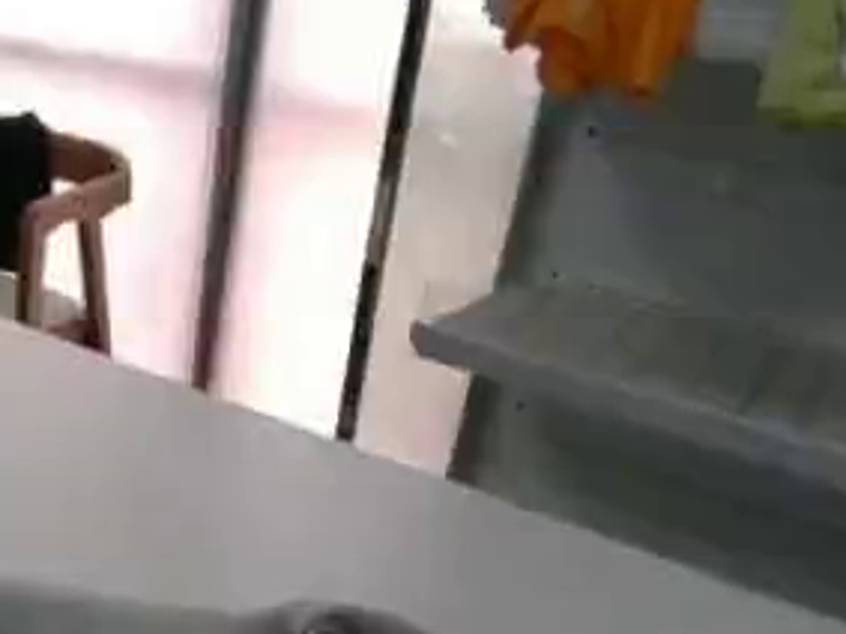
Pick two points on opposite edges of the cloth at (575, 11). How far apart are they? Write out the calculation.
True size ≈ 18.0 cm
Opposite edges: (509, 11), (698, 11)
Size in the image = 698 - 509 = 189 px
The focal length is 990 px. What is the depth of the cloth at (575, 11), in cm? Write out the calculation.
Depth = focal length × true size / size in the image = 990 × 18.0 / 189 = 94.3 cm
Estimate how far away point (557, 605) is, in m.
0.478
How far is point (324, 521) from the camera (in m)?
0.525
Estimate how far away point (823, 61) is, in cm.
87.1
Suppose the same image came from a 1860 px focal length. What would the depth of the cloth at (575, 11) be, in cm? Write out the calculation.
Depth = focal length × true size / size in the image = 1860 × 18.0 / 189 = 177.1 cm
